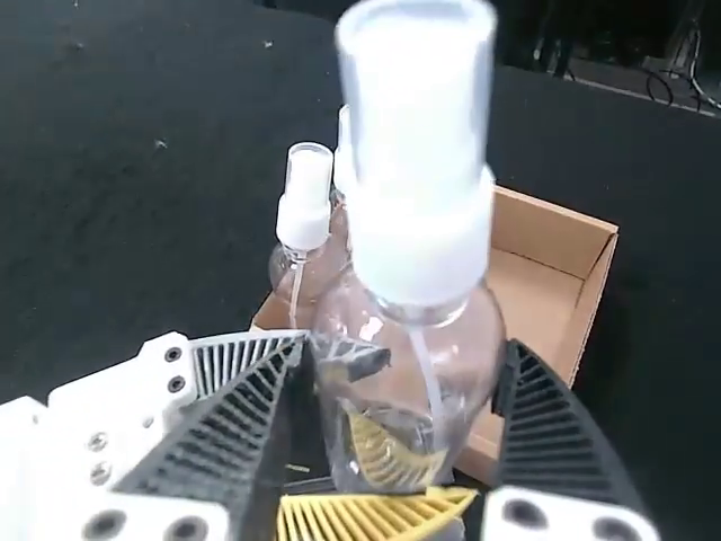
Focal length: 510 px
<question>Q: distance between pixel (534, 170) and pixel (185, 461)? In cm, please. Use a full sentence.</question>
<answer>A straight line from pixel (534, 170) to pixel (185, 461) would be 32.7 cm long.</answer>
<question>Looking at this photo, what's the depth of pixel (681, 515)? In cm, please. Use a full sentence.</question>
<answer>The distance from the camera to pixel (681, 515) is 24.7 cm.</answer>
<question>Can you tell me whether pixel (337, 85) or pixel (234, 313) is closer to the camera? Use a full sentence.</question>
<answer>In the comparison between pixel (337, 85) and pixel (234, 313), the closer to the camera is pixel (234, 313).</answer>
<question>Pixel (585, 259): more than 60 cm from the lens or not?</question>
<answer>No</answer>
